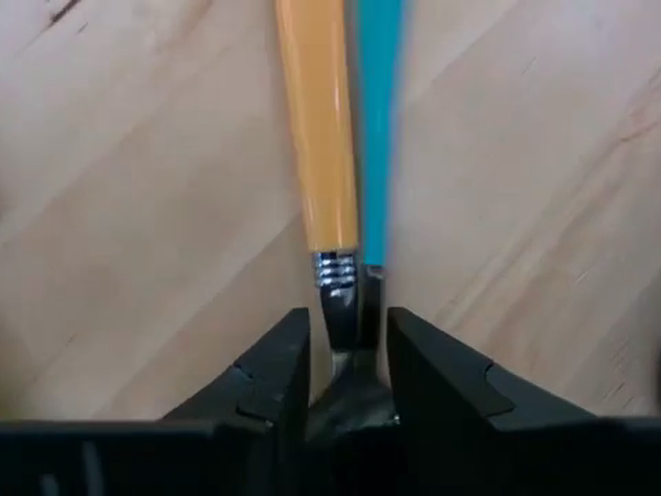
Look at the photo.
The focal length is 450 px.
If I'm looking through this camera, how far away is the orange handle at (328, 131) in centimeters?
10.5
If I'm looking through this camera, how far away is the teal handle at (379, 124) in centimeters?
11.0
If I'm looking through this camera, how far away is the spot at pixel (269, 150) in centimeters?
11.3
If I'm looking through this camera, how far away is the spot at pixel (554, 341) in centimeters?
12.9
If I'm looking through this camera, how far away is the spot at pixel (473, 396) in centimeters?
6.5
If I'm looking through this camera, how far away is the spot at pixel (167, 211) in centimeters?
10.7
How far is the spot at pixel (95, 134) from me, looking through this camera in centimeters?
10.4
